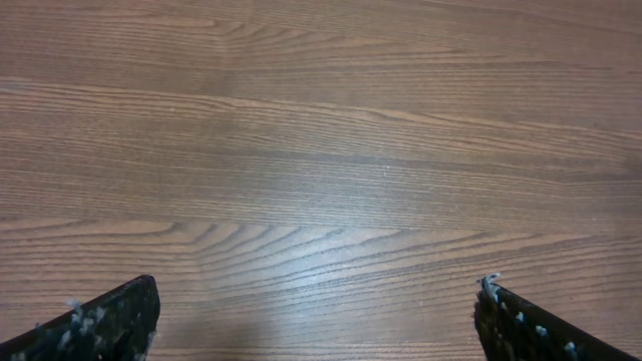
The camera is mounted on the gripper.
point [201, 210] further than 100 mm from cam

yep

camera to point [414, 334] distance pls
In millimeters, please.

346 mm

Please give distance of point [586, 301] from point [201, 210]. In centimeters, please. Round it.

47 cm

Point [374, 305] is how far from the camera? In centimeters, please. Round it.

35 cm

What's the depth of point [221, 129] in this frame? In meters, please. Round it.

0.39 m

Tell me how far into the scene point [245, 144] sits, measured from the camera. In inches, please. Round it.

15 in

